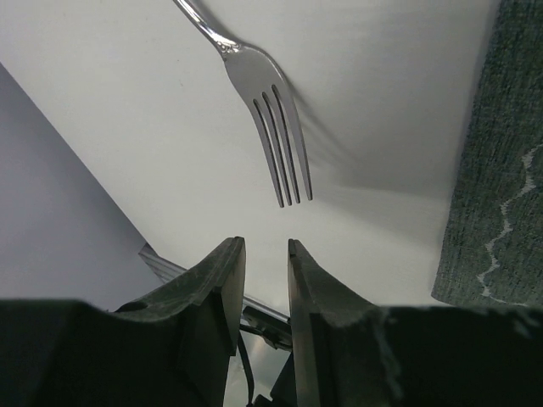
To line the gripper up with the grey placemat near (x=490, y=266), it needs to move 99 mm to the right.
